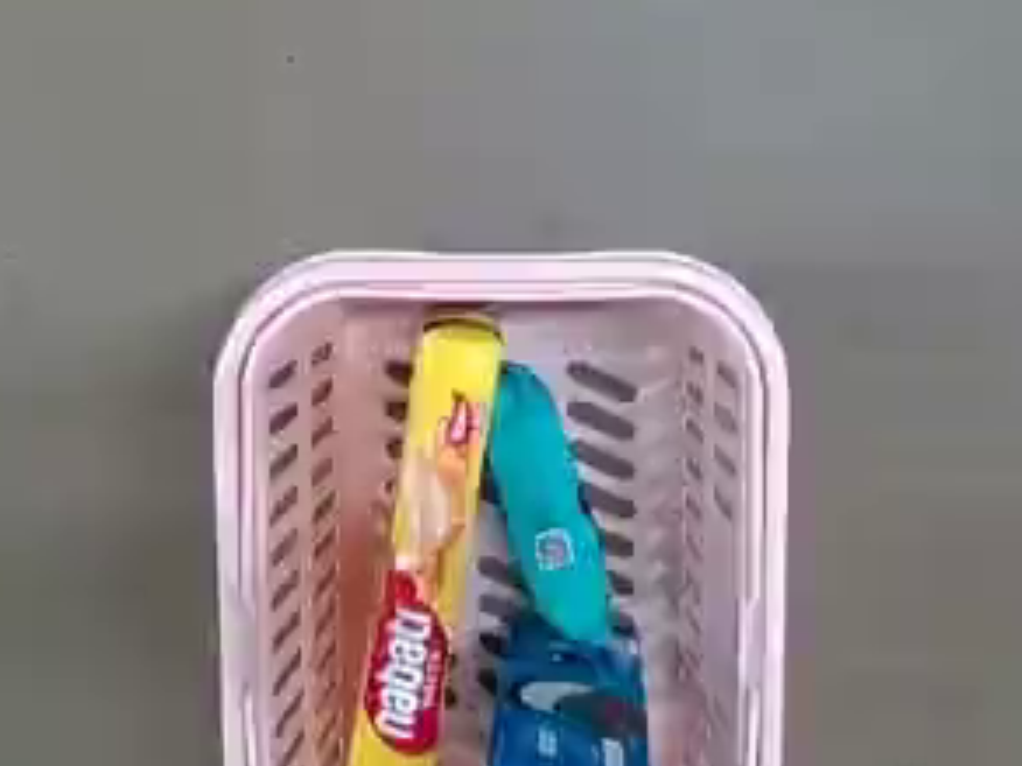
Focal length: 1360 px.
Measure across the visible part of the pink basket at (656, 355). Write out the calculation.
Physical span ≈ 19.8 cm
Edge pixels: (222, 633), (782, 633)
Apparent span = 782 - 222 = 560 px
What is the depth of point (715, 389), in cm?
52.8
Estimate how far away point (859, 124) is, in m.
0.610
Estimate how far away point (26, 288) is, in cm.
61.7
